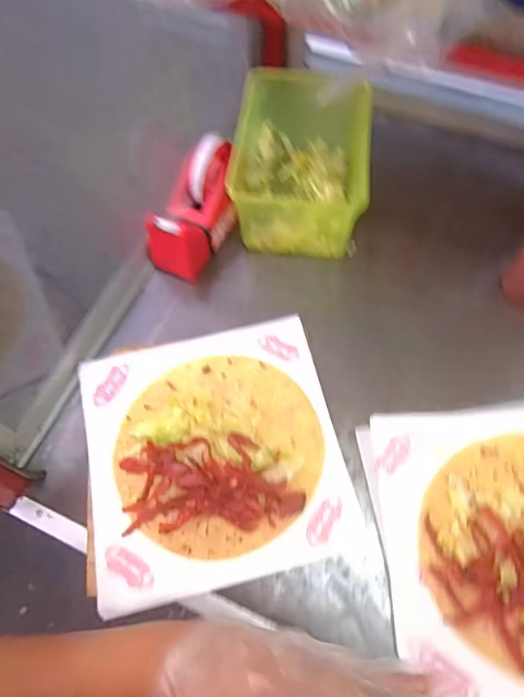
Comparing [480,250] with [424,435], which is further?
[480,250]

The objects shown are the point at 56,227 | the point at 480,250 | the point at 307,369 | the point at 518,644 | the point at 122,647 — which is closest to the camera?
the point at 122,647

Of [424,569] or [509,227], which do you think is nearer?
[424,569]

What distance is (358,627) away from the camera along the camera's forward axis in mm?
434

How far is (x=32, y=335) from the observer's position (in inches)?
22.29

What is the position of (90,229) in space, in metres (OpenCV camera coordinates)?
(-0.797, -0.555, 2.296)

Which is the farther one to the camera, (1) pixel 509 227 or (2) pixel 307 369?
(1) pixel 509 227

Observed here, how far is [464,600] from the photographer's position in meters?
0.44

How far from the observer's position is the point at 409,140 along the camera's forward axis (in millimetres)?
719

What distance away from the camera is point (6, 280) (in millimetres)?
633

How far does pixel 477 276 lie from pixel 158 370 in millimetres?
389

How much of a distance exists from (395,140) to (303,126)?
140mm

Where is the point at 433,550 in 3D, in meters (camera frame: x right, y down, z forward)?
(0.157, 0.186, 0.453)

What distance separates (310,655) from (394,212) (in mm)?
529

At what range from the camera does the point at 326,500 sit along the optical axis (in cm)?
47.9

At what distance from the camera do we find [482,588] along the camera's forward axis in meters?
0.44

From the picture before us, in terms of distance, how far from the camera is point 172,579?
453 millimetres

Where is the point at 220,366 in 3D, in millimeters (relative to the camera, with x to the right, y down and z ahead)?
(-46, 20, 547)

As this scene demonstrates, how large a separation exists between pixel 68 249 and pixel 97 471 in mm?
1866

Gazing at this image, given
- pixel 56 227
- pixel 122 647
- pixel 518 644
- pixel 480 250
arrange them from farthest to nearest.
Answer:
pixel 56 227 → pixel 480 250 → pixel 518 644 → pixel 122 647

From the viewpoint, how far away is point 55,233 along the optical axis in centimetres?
211.4

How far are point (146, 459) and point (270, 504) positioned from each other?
13.2 centimetres

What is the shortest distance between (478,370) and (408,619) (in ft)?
0.88
